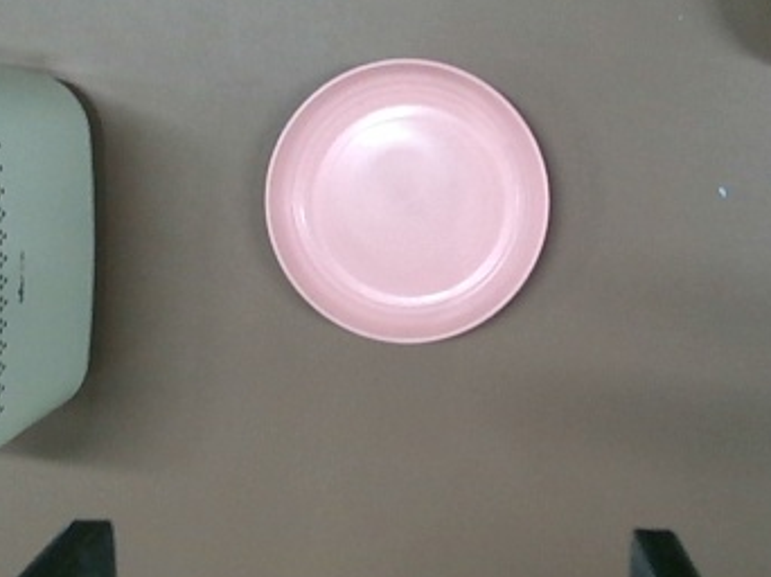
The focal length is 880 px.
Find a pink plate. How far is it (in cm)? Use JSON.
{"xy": [409, 174], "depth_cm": 62.6}
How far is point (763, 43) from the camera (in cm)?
60.3
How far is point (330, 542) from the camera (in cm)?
67.2
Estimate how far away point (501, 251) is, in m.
0.626
